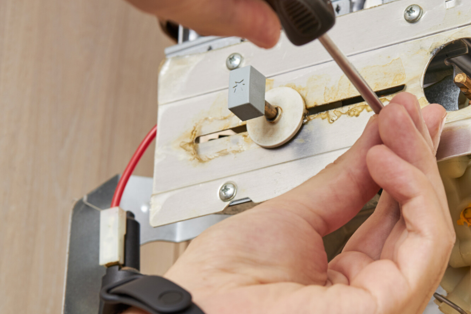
What's the range from the camera to the red electrical wire located at (132, 166)?
0.751 meters
